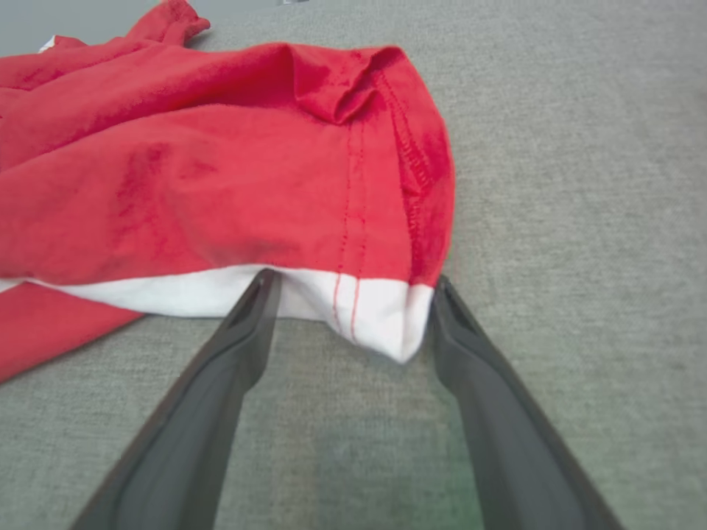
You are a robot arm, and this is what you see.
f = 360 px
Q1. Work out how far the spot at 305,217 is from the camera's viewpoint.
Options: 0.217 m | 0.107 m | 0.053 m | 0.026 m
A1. 0.107 m

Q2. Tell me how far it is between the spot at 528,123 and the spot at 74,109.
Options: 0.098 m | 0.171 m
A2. 0.171 m

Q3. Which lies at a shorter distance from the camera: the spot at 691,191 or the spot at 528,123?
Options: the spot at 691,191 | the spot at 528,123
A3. the spot at 691,191

